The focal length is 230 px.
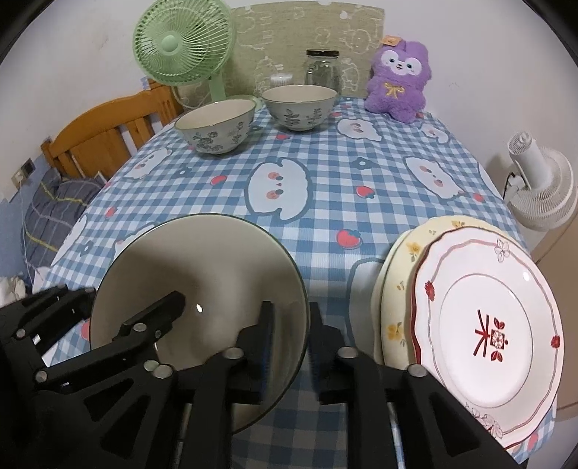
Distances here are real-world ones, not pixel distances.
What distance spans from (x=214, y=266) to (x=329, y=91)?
0.362 metres

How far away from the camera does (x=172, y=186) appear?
0.292m

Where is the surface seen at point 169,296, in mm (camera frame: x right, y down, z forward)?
(-73, 37, 122)

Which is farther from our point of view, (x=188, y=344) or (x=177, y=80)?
(x=177, y=80)

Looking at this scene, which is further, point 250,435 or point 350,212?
point 350,212

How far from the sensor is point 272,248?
0.120 m

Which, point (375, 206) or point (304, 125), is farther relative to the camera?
point (304, 125)

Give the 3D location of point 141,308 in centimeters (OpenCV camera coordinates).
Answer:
(-9.7, 4.7, 12.2)

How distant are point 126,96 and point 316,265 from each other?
804 mm

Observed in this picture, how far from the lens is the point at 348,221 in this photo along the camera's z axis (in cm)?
22.7

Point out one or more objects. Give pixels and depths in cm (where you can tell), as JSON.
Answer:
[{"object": "glass jar", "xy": [323, 68]}, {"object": "green fan", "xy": [182, 40]}, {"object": "blue checked cloth", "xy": [313, 189], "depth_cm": 26.3}, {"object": "white fan", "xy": [540, 185]}, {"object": "red-patterned white plate", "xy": [484, 330]}, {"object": "purple plush toy", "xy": [398, 81], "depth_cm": 36.2}]

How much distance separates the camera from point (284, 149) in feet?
1.075

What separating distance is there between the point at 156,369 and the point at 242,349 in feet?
0.110

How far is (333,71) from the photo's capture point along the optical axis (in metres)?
0.398

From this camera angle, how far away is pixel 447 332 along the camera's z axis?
121 mm

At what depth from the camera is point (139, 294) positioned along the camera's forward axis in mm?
124

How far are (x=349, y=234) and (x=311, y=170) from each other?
0.116m

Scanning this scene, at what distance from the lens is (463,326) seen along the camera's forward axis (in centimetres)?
12.1
